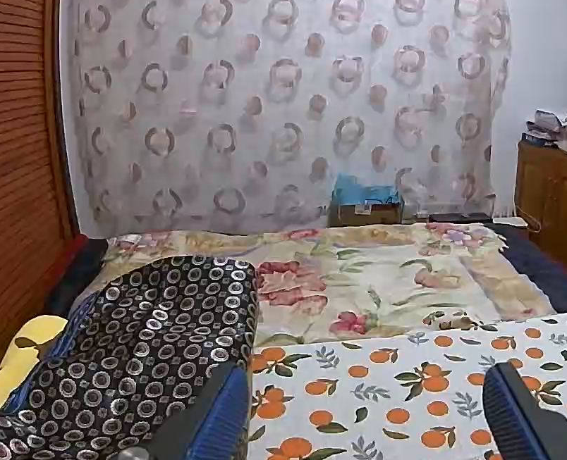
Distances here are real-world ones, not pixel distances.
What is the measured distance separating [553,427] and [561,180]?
216.1 cm

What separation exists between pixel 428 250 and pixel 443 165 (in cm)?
96.6

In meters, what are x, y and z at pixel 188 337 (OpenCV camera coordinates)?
(-0.085, 0.092, 0.366)

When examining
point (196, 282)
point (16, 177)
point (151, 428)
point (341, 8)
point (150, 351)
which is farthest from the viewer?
point (341, 8)

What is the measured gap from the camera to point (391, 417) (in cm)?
35.6

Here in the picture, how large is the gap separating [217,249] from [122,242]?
350mm

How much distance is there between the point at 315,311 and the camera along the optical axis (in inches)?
42.00

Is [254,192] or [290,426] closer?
[290,426]

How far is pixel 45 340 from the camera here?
0.57 metres

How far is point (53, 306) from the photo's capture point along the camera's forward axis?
99.5 cm

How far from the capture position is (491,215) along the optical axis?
2249 mm

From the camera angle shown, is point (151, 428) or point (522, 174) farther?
point (522, 174)

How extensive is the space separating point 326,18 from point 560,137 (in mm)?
1313

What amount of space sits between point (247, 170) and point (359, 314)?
4.325 feet

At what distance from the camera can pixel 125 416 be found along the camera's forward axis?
0.948 ft

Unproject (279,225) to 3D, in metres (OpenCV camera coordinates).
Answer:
(-0.021, -0.022, 2.287)

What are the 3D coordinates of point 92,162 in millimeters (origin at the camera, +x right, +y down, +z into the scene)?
(-1040, -367, 2159)

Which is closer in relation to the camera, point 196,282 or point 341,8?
point 196,282

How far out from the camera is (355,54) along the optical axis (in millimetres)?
2019

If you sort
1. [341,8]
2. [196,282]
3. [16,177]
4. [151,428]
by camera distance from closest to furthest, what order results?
[151,428], [196,282], [16,177], [341,8]

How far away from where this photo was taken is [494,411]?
0.301 feet

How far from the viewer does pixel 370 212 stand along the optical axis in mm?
2007

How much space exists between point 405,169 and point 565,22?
4.390 ft
